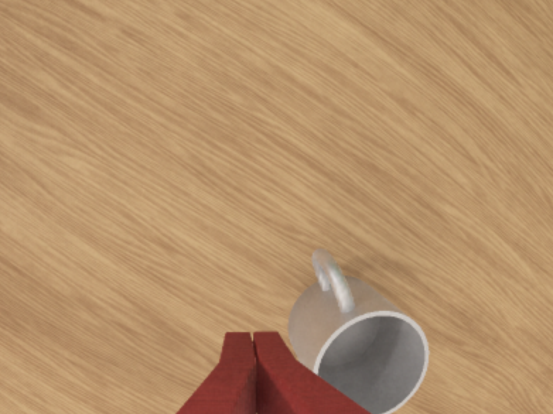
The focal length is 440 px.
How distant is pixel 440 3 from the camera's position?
13.27 inches

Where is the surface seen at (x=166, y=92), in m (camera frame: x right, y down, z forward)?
(-0.079, -0.084, 0.309)

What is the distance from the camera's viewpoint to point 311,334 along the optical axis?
0.927 ft

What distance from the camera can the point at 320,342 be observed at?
26.4 centimetres

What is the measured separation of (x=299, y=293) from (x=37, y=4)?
308 millimetres

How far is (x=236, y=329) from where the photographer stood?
33.7 cm

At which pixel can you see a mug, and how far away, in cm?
(364, 349), 35.3 cm

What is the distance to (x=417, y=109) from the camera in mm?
343

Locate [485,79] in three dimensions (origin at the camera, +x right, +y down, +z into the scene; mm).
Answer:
(186, -110, 351)

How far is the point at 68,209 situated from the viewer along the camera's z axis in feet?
1.005

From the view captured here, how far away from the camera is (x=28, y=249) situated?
0.304 meters

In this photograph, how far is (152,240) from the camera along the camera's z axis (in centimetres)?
31.9
